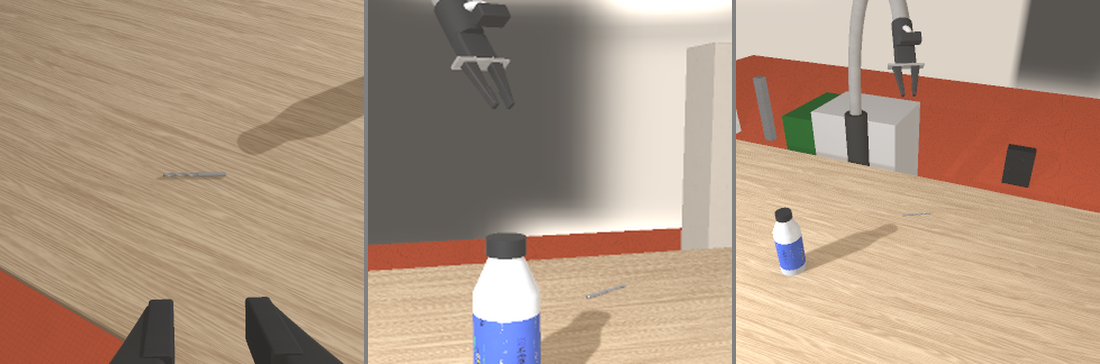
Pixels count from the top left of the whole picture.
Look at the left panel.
Project the fingertip-to-drill bit vector onto the approach axis: how long is it in cm? Number only.
31.4
